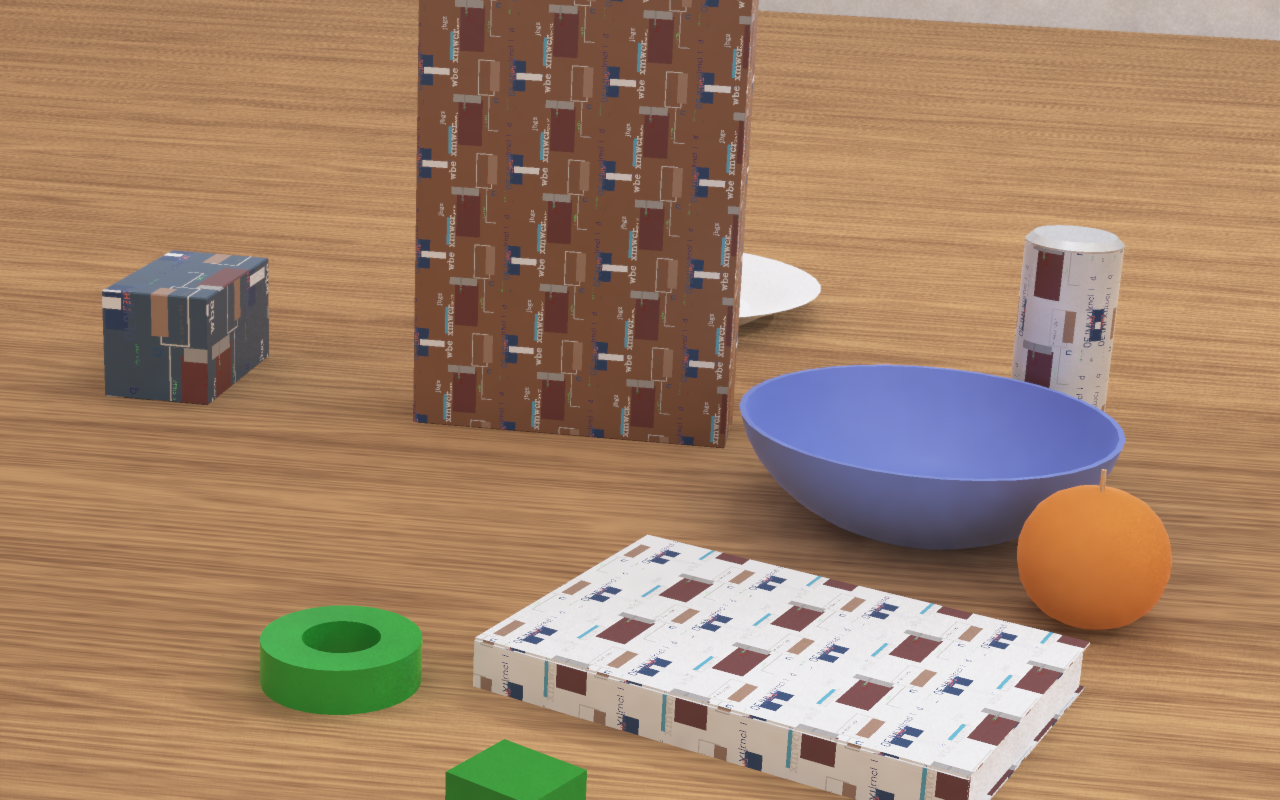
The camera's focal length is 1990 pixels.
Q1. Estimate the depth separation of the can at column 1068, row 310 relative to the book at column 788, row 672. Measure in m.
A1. 0.279

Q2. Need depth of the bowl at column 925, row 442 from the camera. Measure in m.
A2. 1.092

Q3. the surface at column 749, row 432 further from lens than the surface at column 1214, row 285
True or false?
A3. false

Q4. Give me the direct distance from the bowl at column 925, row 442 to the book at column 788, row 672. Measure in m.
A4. 0.329

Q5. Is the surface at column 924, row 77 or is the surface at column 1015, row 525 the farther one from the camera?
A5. surface at column 924, row 77

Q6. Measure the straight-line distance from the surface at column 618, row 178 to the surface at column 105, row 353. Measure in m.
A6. 0.321

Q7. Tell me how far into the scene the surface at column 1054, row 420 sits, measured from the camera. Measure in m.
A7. 1.065

